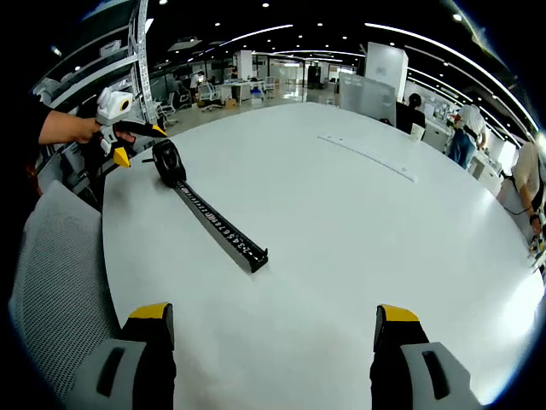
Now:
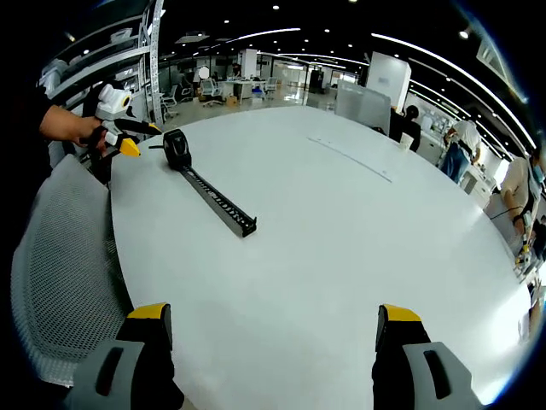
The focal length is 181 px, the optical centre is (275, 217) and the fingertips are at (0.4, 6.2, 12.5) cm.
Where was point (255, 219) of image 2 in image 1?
[266, 249]
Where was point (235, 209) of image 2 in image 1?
[239, 237]
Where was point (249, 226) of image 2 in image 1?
[259, 260]
